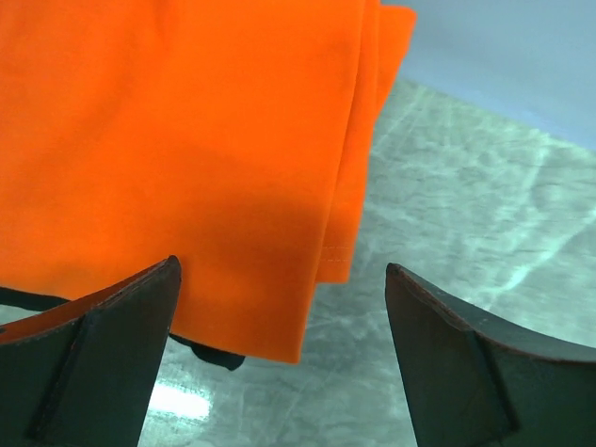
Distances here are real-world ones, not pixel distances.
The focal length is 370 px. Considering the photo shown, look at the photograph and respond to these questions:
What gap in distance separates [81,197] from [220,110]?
77 mm

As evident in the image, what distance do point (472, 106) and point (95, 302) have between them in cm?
28.5

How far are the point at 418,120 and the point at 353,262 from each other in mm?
116

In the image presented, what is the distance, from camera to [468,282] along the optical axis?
0.27 meters

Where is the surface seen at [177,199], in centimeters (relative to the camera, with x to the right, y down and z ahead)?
(-5.7, -1.1, 17.3)

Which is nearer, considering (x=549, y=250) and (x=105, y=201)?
(x=105, y=201)

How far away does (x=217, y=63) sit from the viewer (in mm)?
180

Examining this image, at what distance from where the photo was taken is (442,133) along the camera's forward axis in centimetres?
27.6

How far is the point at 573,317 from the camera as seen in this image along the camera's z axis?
27.9 cm

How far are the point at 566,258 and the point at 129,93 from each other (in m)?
0.32

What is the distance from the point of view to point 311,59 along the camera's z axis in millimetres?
180

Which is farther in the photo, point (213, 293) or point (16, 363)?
point (213, 293)

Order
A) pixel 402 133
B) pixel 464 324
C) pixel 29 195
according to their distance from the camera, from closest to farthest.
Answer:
1. pixel 464 324
2. pixel 29 195
3. pixel 402 133

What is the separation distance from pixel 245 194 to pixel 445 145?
0.17m

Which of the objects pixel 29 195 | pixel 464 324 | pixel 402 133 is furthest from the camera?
pixel 402 133

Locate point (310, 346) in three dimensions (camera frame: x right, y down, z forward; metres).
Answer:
(0.008, 0.084, 0.249)

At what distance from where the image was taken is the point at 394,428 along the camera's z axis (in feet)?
0.83

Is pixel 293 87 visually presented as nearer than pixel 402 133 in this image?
Yes

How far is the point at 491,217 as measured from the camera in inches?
10.87

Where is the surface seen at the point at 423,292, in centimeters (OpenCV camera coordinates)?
(3.7, 2.1, 11.0)

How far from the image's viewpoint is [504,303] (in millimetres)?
272

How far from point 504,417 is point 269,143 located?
143 mm

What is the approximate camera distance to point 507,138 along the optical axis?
283mm
